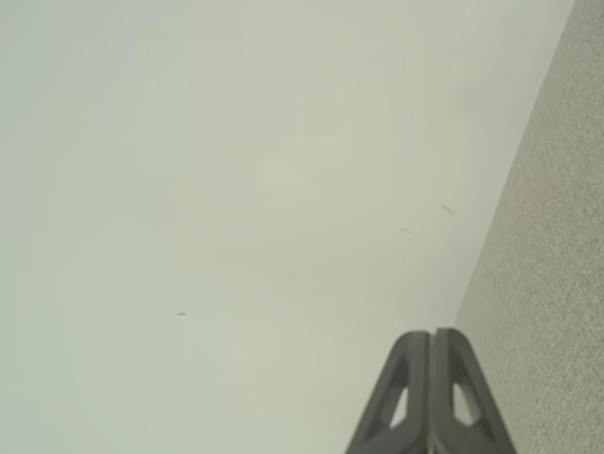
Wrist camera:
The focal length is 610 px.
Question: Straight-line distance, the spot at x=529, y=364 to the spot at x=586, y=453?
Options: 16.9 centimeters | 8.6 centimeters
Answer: 8.6 centimeters

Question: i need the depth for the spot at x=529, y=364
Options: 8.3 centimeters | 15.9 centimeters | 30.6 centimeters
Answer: 30.6 centimeters

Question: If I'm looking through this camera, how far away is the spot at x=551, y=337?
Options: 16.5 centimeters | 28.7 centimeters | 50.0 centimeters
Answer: 28.7 centimeters

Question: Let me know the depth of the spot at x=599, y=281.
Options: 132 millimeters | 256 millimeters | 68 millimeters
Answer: 256 millimeters

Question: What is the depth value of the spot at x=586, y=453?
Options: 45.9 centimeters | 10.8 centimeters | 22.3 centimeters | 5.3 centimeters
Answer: 22.3 centimeters

